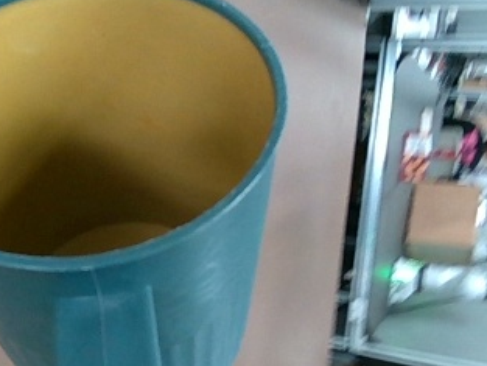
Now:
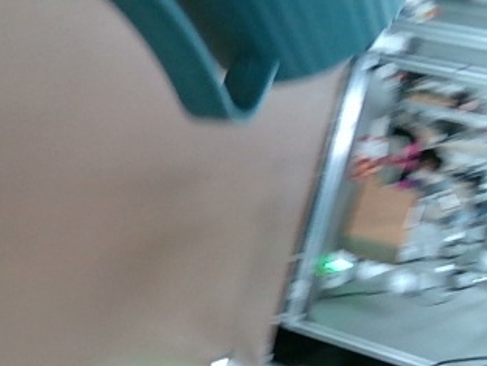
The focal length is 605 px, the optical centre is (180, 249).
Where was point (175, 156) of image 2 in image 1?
hidden
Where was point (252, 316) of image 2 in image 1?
[294, 351]
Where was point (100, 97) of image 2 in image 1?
out of view
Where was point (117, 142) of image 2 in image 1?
hidden
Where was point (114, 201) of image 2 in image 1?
hidden
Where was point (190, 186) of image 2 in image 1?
hidden
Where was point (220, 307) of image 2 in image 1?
[238, 353]
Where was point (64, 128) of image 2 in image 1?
out of view
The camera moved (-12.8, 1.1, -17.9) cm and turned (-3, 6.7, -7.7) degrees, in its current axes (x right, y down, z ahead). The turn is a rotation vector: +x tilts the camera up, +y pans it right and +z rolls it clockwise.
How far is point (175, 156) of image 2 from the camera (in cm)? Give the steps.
In image 1: hidden, so can't triangulate
Estimated depth ≈ 80.2 cm
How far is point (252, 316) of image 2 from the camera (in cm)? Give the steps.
In image 1: (294, 351)
Lens distortion: small
With the camera's turn undone = (294, 351) rotated by (3, -6.7, 7.7) degrees = (209, 327)
Parallax in x = 209 − 252 = -43 px
Pixels from centre = 209 − 180 = 29 px
Depth = (focal length × move right − pixels from centre × move ahead) ÷ parallax = (605 × (-12.8) − 29 × (-17.9)) ÷ (-43) = (-7744 − (-519.1)) ÷ (-43) = -7224.9 ÷ (-43) = 168.0 cm
